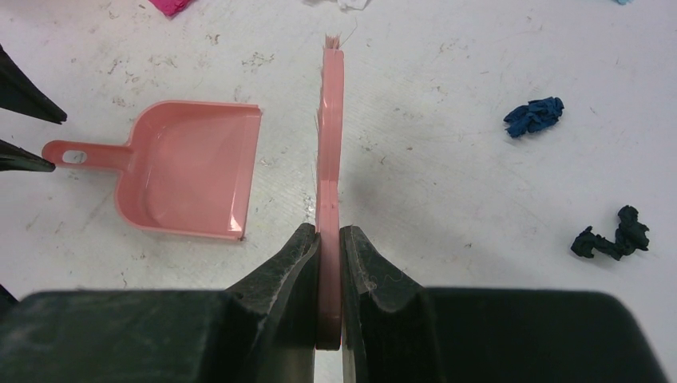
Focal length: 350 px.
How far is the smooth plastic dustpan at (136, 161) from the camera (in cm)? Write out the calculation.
True span: about 20.8 cm
Edge pixels: (42, 152), (253, 173)
Apparent span = sqrt((253 - 42)^2 + (173 - 152)^2) = 212 px
Distance = focal length * true span / apparent span = 350 * 20.8 / 212 = 34.3 cm
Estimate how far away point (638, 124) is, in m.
0.32
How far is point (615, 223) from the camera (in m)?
0.30
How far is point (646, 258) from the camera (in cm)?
28.5
